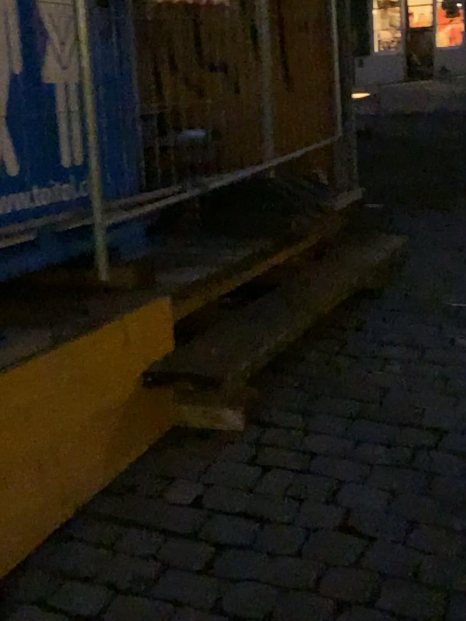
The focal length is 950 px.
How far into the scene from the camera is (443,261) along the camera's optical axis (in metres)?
4.47

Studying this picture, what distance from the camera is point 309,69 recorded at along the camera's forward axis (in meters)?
4.42

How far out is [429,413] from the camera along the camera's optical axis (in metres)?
3.08

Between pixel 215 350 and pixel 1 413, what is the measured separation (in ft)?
2.88

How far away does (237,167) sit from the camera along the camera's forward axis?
12.1 feet

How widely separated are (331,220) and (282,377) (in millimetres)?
1311

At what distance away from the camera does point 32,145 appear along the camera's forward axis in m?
2.61

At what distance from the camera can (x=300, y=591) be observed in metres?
2.25

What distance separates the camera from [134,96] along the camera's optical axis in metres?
2.98

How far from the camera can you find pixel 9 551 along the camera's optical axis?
2379mm

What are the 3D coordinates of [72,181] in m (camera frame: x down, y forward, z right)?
(-0.38, 2.79, -0.48)

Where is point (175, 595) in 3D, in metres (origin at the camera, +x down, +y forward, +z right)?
(0.65, 2.26, -0.13)

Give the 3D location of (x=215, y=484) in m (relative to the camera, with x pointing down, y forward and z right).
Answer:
(0.48, 2.73, -0.05)

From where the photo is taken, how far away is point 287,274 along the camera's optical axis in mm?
3891
